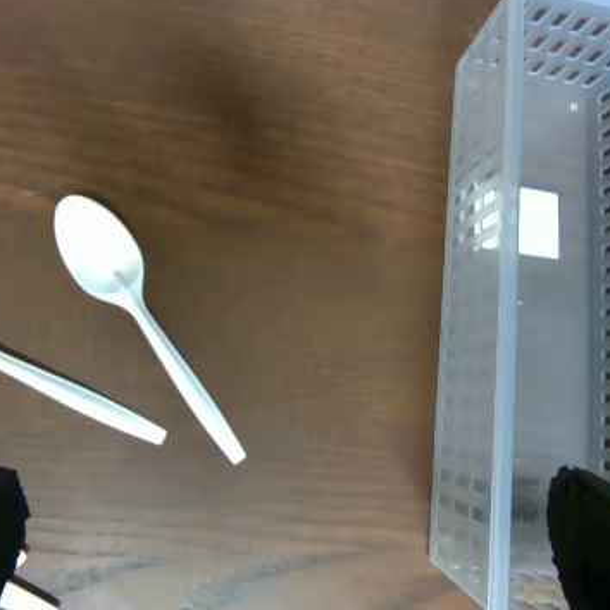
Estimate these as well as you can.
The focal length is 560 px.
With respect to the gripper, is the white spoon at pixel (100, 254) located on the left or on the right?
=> Left
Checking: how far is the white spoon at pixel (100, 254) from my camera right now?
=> Approximately 12.0 inches
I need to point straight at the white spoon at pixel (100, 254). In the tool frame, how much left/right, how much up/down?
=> 3.9 inches to the left / 1.5 inches down
